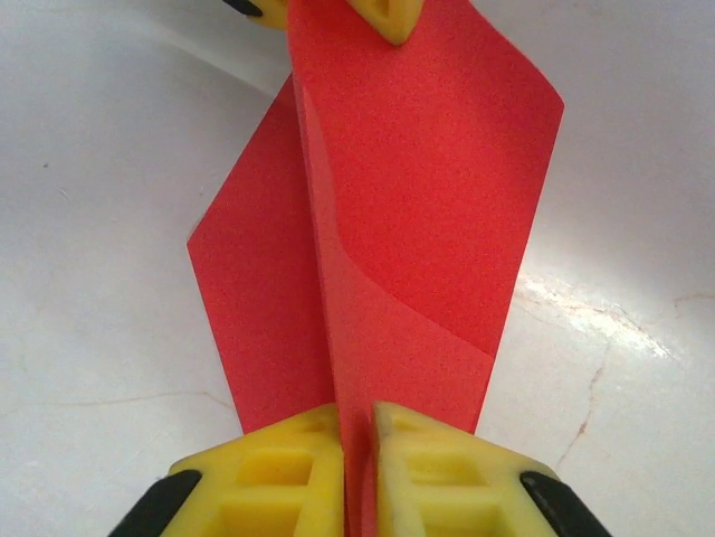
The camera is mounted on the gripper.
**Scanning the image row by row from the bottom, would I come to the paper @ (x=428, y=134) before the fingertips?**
no

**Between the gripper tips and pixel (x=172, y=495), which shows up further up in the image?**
the gripper tips

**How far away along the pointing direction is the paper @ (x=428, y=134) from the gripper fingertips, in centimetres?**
8.6

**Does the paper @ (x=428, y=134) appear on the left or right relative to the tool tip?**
right

